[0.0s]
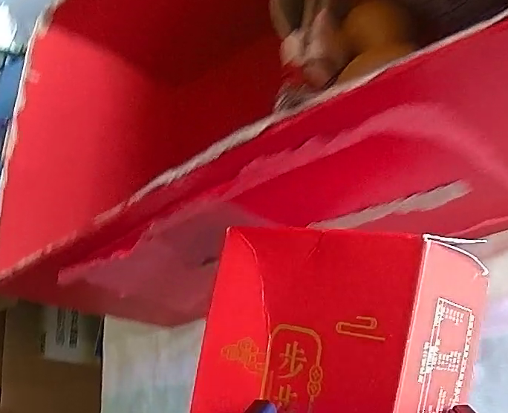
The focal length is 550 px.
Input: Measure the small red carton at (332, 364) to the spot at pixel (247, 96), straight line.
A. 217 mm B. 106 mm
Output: A
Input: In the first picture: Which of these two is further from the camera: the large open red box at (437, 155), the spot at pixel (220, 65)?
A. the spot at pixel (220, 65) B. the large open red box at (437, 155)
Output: A
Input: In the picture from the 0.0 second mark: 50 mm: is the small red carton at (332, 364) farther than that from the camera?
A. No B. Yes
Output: B
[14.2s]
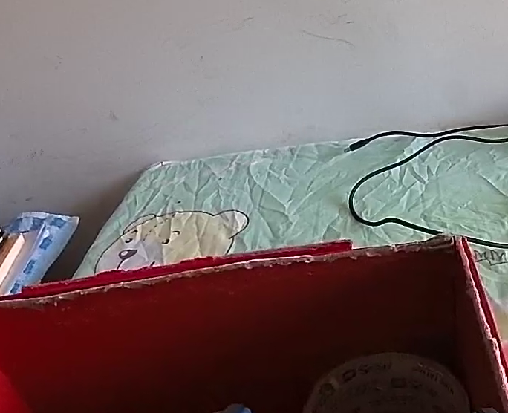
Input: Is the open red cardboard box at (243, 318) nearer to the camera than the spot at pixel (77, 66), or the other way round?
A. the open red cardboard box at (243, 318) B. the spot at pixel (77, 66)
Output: A
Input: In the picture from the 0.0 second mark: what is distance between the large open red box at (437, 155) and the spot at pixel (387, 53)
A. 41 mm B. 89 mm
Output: B
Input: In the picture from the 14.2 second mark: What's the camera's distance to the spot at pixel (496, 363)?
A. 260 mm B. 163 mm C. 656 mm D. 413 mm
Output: B
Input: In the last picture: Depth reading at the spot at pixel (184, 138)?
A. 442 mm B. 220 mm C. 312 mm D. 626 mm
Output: D
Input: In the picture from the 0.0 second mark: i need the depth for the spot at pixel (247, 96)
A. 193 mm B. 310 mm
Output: B
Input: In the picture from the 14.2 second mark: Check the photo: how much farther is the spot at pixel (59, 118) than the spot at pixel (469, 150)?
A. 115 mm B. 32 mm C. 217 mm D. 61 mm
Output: A
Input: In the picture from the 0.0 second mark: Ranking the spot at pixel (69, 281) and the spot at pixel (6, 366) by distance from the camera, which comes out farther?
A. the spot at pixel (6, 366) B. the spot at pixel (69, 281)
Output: A
